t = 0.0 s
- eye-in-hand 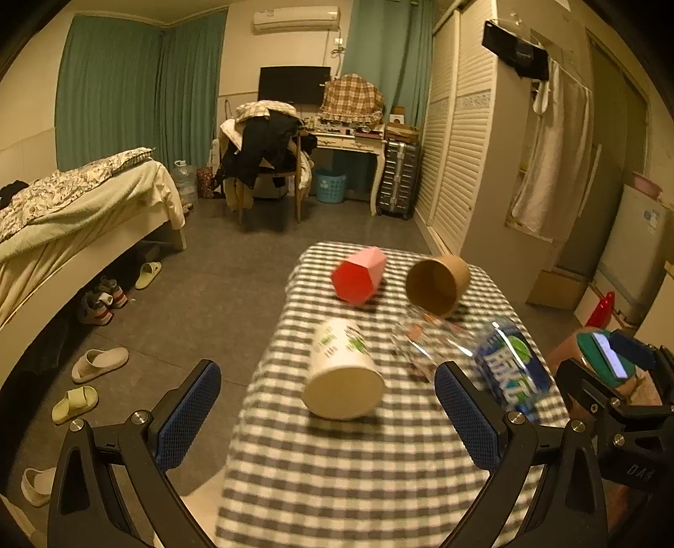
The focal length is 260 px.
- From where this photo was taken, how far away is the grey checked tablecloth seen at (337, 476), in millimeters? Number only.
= 171
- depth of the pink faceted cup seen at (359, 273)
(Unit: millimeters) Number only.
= 342
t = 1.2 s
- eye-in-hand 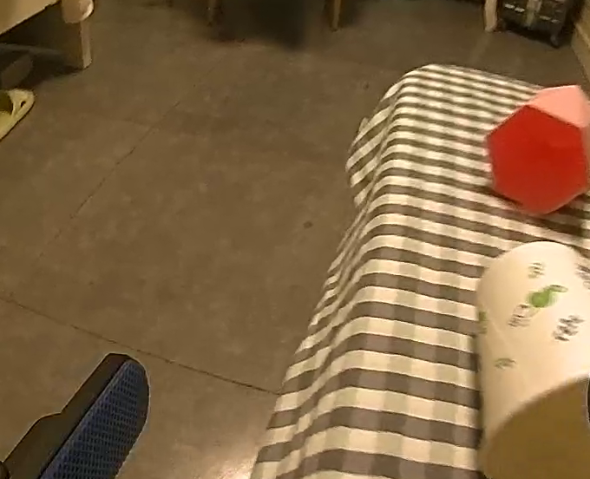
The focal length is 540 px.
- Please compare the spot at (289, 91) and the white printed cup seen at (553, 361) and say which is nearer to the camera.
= white printed cup seen at (553, 361)
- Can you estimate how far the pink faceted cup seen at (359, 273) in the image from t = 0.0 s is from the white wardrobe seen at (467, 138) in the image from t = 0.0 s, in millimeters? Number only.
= 1455
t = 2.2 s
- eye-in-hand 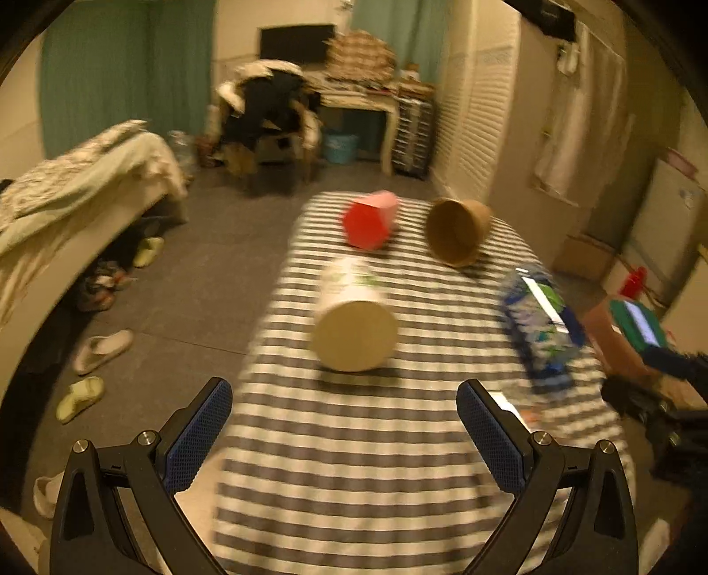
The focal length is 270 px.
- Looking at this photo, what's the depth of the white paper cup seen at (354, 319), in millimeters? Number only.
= 183
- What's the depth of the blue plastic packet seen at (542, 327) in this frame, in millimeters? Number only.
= 198
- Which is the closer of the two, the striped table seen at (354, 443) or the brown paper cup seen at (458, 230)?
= striped table
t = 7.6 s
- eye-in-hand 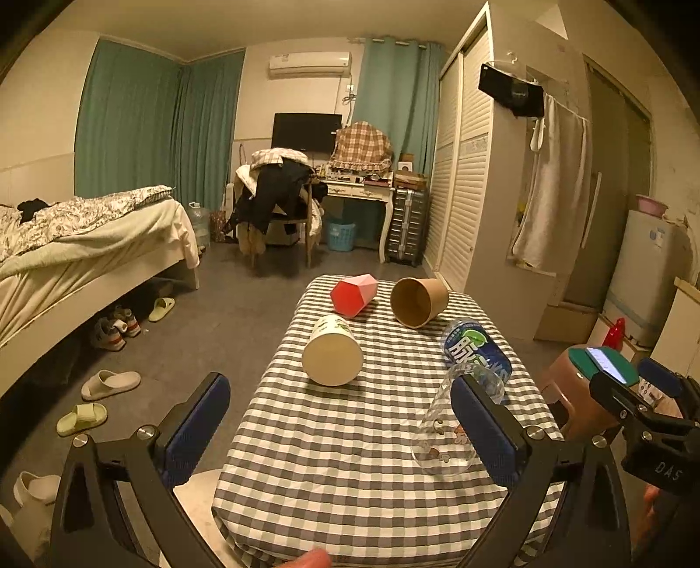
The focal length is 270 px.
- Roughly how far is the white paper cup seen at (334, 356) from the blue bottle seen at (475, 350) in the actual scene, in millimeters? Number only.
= 175
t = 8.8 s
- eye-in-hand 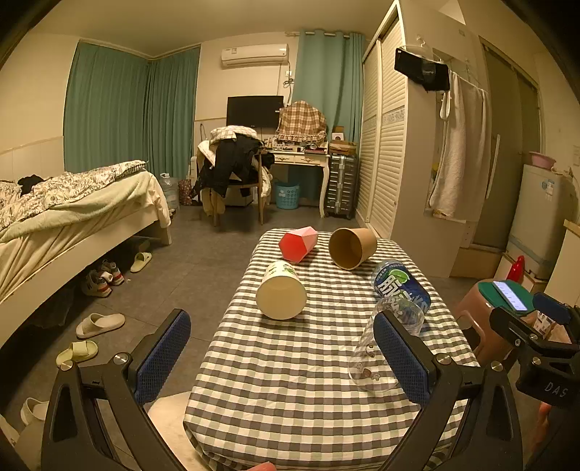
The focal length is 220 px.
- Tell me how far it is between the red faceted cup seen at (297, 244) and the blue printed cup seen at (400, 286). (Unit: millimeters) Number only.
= 226
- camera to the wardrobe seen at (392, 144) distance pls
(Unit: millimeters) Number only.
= 1402
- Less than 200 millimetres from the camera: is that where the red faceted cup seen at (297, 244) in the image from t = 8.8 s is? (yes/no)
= no
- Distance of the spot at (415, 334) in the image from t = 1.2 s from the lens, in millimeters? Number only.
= 222
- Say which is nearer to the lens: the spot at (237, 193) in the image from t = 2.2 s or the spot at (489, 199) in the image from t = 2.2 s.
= spot at (489, 199) in the image from t = 2.2 s
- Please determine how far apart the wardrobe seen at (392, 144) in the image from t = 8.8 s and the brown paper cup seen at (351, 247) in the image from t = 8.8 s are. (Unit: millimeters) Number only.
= 1366
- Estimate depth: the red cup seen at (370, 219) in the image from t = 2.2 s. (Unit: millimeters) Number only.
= 318
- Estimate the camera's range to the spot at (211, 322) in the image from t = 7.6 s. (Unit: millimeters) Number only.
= 1295
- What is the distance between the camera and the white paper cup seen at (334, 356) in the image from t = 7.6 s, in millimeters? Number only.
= 299
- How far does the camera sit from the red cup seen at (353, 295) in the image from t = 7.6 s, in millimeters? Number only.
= 458
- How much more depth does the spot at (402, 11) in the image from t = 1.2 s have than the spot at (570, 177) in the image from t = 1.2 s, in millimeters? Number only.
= 1812
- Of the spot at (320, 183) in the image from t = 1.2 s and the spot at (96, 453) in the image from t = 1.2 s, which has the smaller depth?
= spot at (96, 453) in the image from t = 1.2 s
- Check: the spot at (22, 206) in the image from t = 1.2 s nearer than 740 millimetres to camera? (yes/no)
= no
